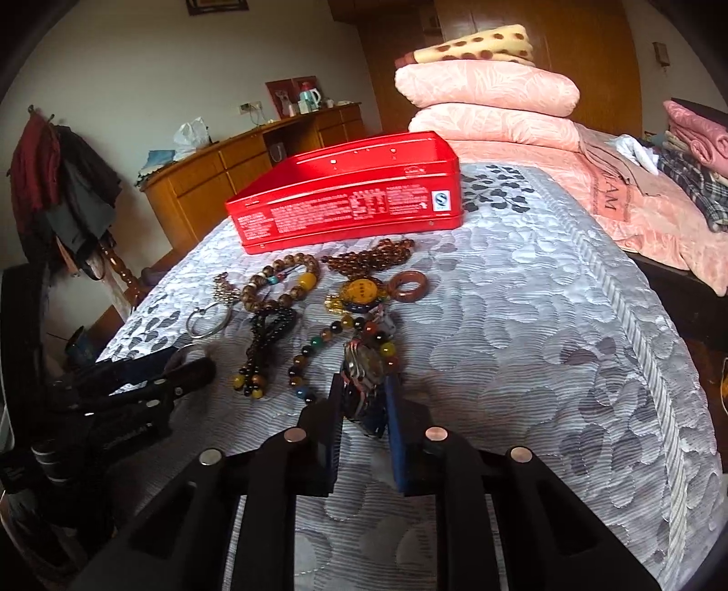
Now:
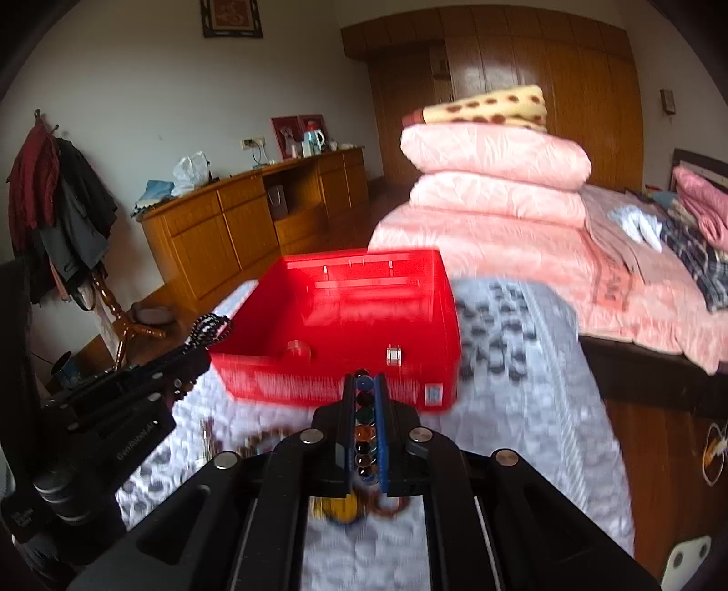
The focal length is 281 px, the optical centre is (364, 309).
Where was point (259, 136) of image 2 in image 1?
[255, 101]
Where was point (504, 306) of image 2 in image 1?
[501, 175]
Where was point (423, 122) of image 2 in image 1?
[415, 62]
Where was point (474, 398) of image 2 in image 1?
[482, 220]
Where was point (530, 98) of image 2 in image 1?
[515, 35]
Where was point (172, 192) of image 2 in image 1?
[174, 158]
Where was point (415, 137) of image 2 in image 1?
[408, 75]
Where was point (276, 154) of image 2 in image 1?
[273, 115]
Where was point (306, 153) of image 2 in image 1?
[303, 111]
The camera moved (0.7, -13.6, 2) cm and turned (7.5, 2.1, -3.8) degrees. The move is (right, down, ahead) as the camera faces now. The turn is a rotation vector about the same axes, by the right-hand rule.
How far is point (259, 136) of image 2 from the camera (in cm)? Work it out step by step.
Same point in image 1: (255, 101)
Lens distortion: too large to triangulate
Depth by eye ≈ 202.6 cm
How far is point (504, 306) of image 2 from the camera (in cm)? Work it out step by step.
Same point in image 1: (501, 175)
Lens distortion: too large to triangulate
Depth by eye ≈ 36.1 cm
